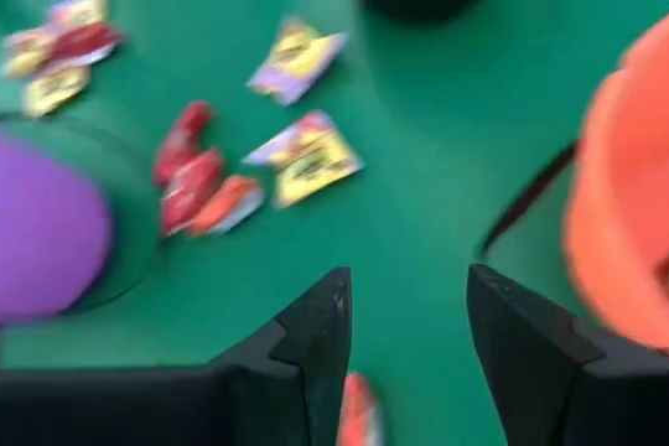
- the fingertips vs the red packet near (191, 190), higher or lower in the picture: lower
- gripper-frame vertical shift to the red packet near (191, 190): down by 1.7 inches
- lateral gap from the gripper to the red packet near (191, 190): left by 6.6 inches
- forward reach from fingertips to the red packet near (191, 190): 9.7 inches
